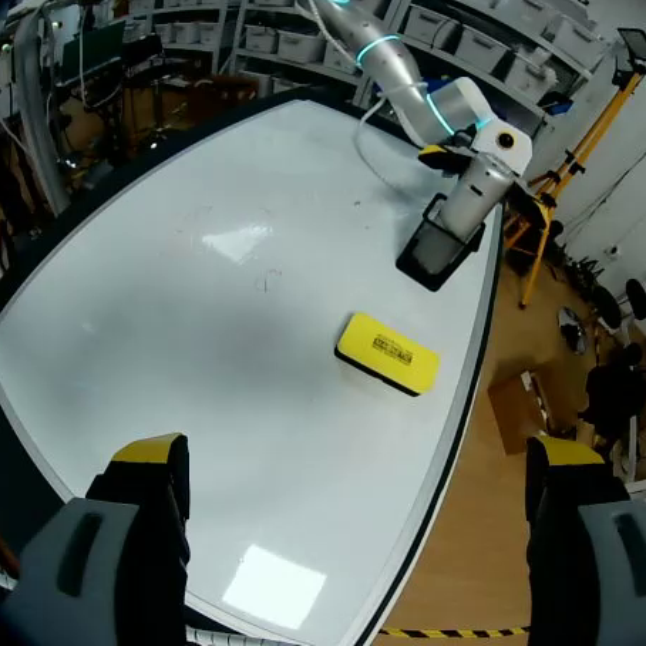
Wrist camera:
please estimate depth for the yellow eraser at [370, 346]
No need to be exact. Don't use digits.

Thirty-one centimetres.

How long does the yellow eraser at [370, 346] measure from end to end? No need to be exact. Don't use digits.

Eleven centimetres.

